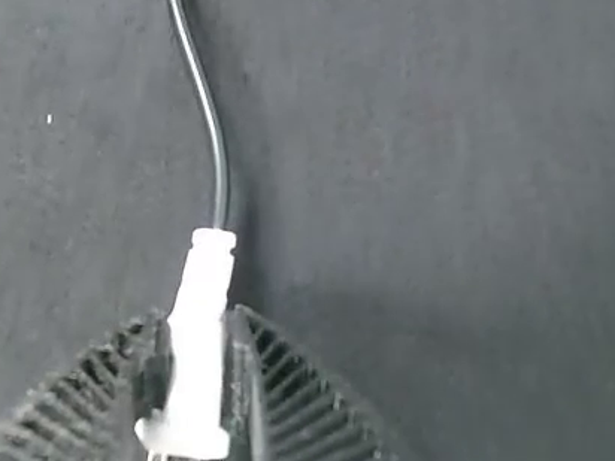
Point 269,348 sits 4.5 inches from the camera.
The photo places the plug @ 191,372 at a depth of 4.7 inches.
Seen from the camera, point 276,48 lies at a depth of 5.4 inches.
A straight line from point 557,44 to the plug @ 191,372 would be 3.6 inches long.
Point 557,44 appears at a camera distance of 5.3 inches.
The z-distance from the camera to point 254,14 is 5.3 inches.
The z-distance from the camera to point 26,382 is 5.4 inches.
